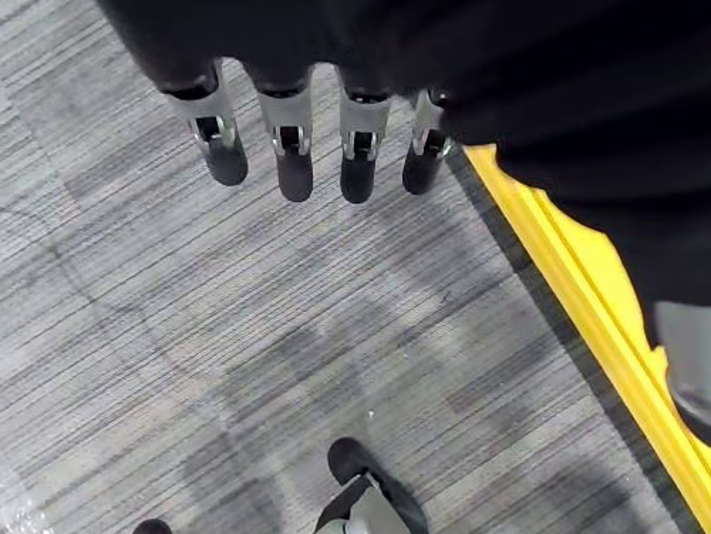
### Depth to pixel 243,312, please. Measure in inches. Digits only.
24.9

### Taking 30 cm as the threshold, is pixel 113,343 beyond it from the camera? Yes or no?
Yes.

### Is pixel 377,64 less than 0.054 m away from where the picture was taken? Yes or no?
No.

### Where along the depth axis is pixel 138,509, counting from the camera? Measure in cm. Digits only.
61.0

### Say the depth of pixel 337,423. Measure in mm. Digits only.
622

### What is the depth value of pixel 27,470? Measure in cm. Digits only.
61.1

